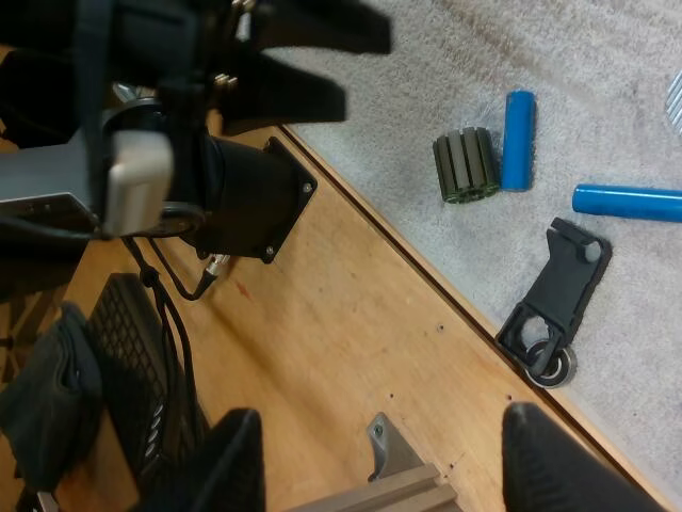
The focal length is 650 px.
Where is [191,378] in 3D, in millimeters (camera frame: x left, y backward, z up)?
(151, -623, -106)

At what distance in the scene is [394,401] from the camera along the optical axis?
1.618ft

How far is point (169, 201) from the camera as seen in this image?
47.1cm

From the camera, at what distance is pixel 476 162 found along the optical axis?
428 mm

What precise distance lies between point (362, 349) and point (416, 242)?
9.6 centimetres

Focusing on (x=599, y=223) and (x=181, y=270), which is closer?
(x=599, y=223)

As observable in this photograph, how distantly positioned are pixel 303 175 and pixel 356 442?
0.756 feet

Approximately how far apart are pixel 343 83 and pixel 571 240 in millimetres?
247

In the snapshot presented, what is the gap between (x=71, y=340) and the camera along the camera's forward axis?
0.772 metres

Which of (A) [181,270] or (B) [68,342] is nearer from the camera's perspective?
(A) [181,270]

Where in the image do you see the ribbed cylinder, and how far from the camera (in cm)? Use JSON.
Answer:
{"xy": [468, 162], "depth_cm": 43.0}

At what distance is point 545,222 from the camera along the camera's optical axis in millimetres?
427

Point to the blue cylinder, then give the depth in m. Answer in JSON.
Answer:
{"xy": [517, 140], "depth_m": 0.428}

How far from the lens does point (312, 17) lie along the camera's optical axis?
31.3 cm

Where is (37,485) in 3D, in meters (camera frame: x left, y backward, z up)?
(0.372, -0.781, -0.262)

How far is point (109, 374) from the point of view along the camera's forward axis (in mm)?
740

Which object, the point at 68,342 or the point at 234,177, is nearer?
the point at 234,177

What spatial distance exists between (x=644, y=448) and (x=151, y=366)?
1.586 feet

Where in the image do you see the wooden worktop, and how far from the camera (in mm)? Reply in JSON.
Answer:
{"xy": [352, 321], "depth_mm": 526}

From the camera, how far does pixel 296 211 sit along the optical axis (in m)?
0.573
